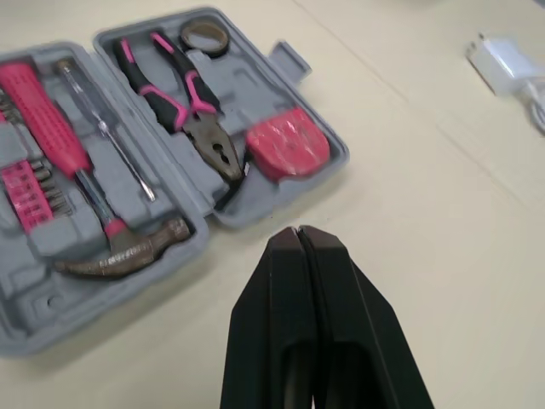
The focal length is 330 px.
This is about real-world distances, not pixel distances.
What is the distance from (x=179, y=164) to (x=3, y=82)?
131 mm

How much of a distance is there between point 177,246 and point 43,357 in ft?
0.270

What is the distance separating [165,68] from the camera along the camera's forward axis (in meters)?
0.269

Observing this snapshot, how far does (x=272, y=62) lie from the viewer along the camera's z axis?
11.20 inches

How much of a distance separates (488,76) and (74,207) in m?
0.442

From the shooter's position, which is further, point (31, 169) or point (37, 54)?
point (37, 54)

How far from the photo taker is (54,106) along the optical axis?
0.225 m

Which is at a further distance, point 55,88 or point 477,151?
point 477,151

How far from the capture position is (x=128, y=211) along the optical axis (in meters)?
0.198

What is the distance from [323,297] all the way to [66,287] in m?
0.166

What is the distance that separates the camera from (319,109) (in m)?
0.297

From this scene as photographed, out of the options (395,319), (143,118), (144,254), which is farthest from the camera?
(143,118)

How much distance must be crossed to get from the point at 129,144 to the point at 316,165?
128mm

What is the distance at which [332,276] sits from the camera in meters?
0.068

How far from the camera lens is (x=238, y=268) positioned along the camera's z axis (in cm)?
20.7

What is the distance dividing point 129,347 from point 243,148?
14.8cm

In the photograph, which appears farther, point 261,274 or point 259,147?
point 259,147

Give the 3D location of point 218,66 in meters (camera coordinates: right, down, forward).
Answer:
(-0.049, -0.122, 0.285)

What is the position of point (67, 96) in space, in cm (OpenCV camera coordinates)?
(-15.0, -8.0, 23.7)

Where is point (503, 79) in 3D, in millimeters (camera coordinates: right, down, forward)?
(259, -144, 371)

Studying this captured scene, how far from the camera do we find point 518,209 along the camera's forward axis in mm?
300

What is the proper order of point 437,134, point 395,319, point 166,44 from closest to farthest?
point 395,319, point 166,44, point 437,134

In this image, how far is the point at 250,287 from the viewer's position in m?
0.071
